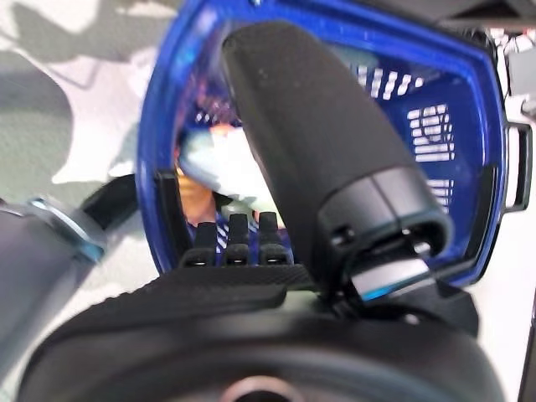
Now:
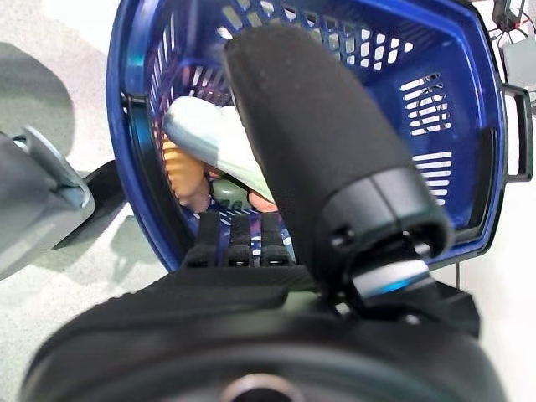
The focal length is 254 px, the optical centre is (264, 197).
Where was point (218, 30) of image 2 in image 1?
hidden
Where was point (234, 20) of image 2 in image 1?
hidden
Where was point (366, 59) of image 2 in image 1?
[376, 91]
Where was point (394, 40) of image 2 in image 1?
[405, 76]
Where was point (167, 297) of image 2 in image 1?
on the gripper
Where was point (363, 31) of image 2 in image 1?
[377, 69]
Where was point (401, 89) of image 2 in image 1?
[408, 117]
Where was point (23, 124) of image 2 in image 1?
[31, 143]
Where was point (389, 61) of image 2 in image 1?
[399, 93]
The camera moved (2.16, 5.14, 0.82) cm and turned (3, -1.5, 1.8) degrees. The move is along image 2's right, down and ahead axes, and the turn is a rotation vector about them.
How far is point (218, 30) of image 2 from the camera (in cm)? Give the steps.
Same point in image 1: hidden, so can't triangulate
Estimated depth ≈ 25.3 cm
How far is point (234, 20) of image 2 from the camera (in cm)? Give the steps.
Same point in image 1: hidden, so can't triangulate
Estimated depth ≈ 24.9 cm
